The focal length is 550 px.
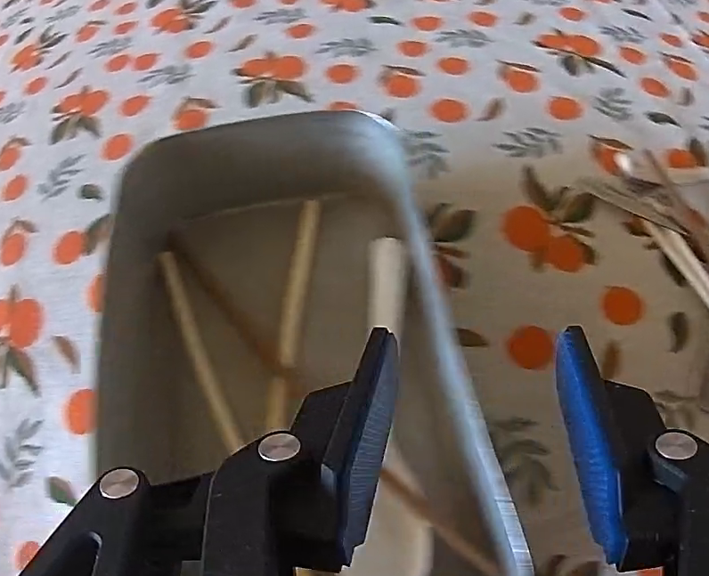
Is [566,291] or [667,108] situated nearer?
[566,291]

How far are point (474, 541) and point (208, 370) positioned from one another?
125 millimetres

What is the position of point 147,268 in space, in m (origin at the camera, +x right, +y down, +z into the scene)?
(-0.095, -0.006, 0.237)

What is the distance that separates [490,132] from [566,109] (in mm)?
55

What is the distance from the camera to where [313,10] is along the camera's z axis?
1.223 ft

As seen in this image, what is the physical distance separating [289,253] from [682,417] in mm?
190

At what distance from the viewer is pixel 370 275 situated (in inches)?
9.64

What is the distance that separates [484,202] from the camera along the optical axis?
265 millimetres

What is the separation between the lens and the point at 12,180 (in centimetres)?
30.1

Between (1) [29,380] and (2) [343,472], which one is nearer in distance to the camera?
(2) [343,472]

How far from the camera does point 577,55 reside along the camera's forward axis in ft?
1.08

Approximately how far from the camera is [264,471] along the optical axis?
3.16 inches

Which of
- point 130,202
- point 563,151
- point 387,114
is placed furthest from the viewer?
point 387,114

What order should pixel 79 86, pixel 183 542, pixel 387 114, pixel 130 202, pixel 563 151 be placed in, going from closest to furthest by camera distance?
1. pixel 183 542
2. pixel 130 202
3. pixel 563 151
4. pixel 387 114
5. pixel 79 86

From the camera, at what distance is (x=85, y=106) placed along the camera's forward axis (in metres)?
0.33

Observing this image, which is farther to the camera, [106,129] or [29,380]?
[106,129]

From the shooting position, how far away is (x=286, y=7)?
0.38 meters

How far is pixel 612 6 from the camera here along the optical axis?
36.4 centimetres

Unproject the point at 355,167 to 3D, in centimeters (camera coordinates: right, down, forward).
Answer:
(0.0, -5.5, 25.1)

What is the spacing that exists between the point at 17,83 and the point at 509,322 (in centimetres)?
40.7

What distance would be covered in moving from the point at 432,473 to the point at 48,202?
257 mm

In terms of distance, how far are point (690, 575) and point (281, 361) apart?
0.623 feet

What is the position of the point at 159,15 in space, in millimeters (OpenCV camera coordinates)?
(-170, -210, 388)
